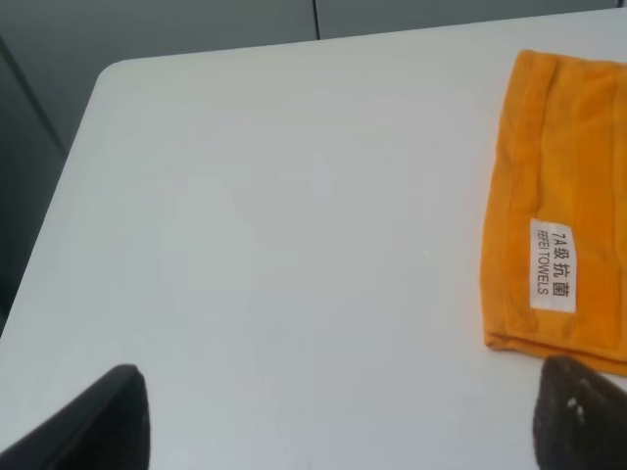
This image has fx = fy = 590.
<question>What's the length of the vector from the towel at 572,186 to the spot at pixel 77,254? Answer in a sentence.</question>
<answer>The distance is about 409 mm.</answer>
<question>Can you measure the spot at pixel 282,166 to the spot at pixel 95,53? Answer in a sentence.</question>
<answer>It's about 405 mm.</answer>
<question>Check whether the distance from the camera to the spot at pixel 72,284 is below 900 mm. Write 1 for yes and 0 for no.</question>
<answer>1</answer>
<question>Quick one: the towel at 572,186 or the spot at pixel 95,53, which is farther out from the camera? Answer in a sentence.</question>
<answer>The spot at pixel 95,53 is further away.</answer>
